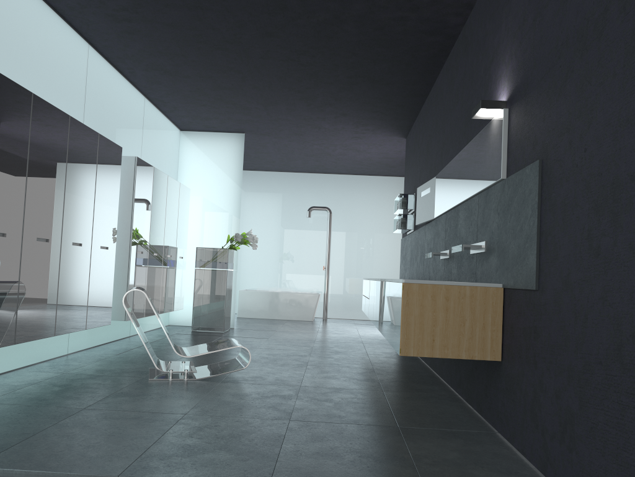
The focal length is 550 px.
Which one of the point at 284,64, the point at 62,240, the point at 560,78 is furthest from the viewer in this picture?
the point at 284,64

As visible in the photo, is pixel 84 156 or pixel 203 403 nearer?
pixel 203 403

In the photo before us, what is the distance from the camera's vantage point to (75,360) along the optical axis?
619cm

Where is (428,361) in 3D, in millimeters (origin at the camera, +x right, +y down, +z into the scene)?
(1414, 1412, 6986)

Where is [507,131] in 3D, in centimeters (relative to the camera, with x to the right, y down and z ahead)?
(142, -88, 411)

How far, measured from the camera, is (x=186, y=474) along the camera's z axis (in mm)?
2905

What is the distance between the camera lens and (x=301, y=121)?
970 centimetres

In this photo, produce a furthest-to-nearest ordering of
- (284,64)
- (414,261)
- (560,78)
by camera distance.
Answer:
1. (414,261)
2. (284,64)
3. (560,78)

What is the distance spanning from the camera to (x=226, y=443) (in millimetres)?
3452

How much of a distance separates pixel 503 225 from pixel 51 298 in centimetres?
422

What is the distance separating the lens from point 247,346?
8110mm

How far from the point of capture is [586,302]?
2.70 metres

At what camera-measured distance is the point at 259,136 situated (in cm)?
1095

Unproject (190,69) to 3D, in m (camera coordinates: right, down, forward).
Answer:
(-1.72, -2.45, 7.47)

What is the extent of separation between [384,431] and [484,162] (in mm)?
2331

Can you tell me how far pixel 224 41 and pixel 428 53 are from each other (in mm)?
2416

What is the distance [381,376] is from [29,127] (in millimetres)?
4273

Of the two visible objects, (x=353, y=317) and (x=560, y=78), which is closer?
(x=560, y=78)

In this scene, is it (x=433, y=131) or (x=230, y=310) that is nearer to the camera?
(x=433, y=131)

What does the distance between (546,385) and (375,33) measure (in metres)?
4.37

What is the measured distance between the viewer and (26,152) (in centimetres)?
481

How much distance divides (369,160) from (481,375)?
8692 millimetres

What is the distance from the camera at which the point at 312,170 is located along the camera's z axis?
1416 centimetres
